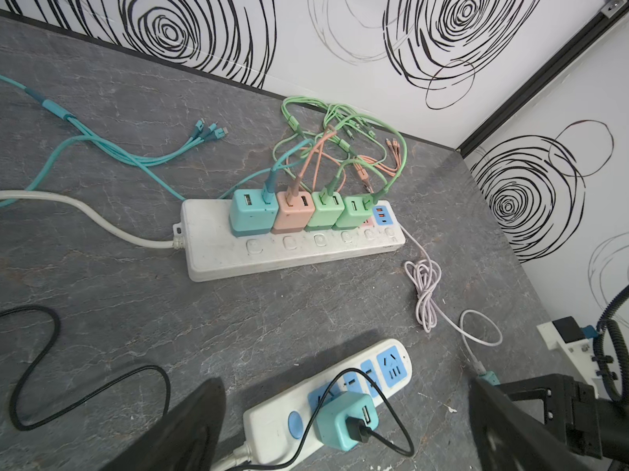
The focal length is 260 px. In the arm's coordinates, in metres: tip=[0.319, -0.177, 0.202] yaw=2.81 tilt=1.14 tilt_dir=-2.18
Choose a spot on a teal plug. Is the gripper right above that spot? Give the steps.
Teal plug: pixel (353, 404)
Where the gripper would land: (234, 412)
Error right in the picture: about 0.078 m
Error up in the picture: about 0.004 m
Picture right, in the arm's axes = (cos(yaw), sin(yaw)) = (cos(2.81), sin(2.81)) = (-0.946, 0.326)
Picture up, in the arm's axes = (-sin(yaw), cos(yaw)) = (-0.326, -0.946)
Move = error right * picture right + error up * picture up = 0.078 * (-0.946, 0.326) + 0.004 * (-0.326, -0.946) = (-0.075, 0.022) m
Target = tip + move = (0.319, -0.177) + (-0.075, 0.022) = (0.244, -0.155) m
Length of the move = sqrt((-0.075)^2 + 0.022^2) = 0.078 m
Lined up (within 0.02 m)? 0.078 >= 0.02, so no
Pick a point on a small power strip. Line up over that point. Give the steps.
Small power strip: pixel (222, 256)
Where the gripper would land: (234, 412)
Error right in the picture: about -0.045 m
Error up in the picture: about 0.123 m
Picture right, in the arm's axes = (cos(yaw), sin(yaw)) = (cos(2.81), sin(2.81)) = (-0.946, 0.326)
Picture up, in the arm's axes = (-sin(yaw), cos(yaw)) = (-0.326, -0.946)
Move = error right * picture right + error up * picture up = -0.045 * (-0.946, 0.326) + 0.123 * (-0.326, -0.946) = (0.002, -0.131) m
Target = tip + move = (0.319, -0.177) + (0.002, -0.131) = (0.321, -0.308) m
Length of the move = sqrt(0.002^2 + (-0.131)^2) = 0.131 m
Lined up to begin with (within 0.02 m)? 0.131 >= 0.02, so no
